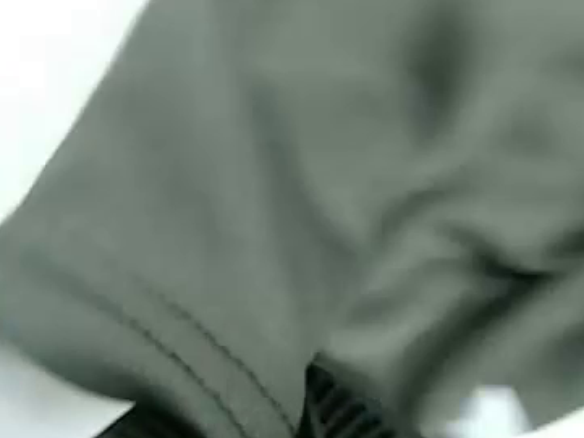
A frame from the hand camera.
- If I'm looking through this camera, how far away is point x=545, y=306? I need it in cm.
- 17.7 cm.
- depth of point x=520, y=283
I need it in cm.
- 17.9 cm.
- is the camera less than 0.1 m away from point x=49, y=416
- No.
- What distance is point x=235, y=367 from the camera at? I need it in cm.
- 11.8 cm.
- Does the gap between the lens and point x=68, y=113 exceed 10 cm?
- Yes.
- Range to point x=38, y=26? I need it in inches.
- 6.7 in.
